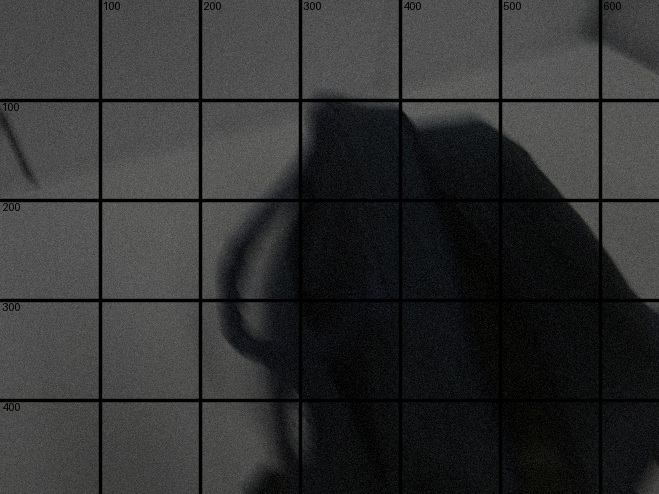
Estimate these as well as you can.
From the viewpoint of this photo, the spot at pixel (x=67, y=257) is 18 inches away.
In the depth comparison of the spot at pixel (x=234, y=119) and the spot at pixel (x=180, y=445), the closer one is the spot at pixel (x=180, y=445).
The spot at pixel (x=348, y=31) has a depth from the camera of 23 inches.
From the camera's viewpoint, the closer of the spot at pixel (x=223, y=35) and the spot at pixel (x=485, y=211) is the spot at pixel (x=485, y=211).
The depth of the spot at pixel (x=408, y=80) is 26 inches.
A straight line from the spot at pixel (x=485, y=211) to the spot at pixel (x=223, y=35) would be 15 inches long.
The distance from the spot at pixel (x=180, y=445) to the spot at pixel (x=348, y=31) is 18 inches.
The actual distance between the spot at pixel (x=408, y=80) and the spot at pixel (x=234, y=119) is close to 9 inches.
